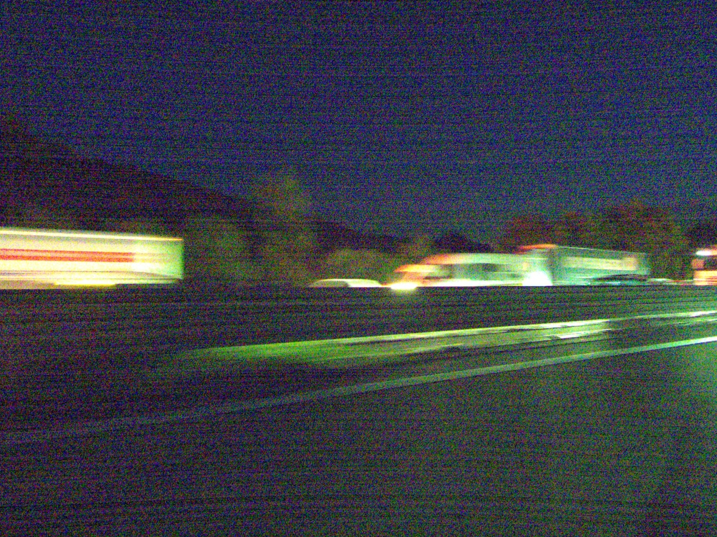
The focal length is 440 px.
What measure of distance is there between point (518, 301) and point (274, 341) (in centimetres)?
528

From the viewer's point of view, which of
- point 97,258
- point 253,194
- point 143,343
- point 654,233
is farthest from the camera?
point 654,233

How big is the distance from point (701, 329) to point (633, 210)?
49.7 m

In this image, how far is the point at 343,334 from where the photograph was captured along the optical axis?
7013 mm

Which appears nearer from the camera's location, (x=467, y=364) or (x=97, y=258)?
(x=467, y=364)

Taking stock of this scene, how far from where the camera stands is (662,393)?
530 cm

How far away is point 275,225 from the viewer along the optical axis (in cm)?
3685

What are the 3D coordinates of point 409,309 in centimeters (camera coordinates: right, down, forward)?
(88, 68, 761)

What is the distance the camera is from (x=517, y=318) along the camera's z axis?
895 centimetres

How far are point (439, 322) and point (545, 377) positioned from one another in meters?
2.28

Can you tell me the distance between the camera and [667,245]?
190ft

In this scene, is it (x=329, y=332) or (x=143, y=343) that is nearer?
(x=143, y=343)

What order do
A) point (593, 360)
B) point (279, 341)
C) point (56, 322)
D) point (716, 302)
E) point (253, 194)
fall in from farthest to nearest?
point (253, 194), point (716, 302), point (593, 360), point (279, 341), point (56, 322)

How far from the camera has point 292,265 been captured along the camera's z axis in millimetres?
33147

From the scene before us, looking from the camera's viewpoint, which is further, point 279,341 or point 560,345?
point 560,345

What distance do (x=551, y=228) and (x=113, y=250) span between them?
43.4m

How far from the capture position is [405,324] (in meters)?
7.62

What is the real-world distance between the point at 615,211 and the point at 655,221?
5.51 meters

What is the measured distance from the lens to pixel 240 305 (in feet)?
20.5

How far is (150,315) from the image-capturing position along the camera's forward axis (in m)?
5.75

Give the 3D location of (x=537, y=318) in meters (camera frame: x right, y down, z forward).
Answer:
(3.81, 1.02, 9.21)

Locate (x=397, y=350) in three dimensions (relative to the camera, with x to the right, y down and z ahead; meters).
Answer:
(0.67, 1.36, 7.60)

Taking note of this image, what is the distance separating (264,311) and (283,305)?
0.27m
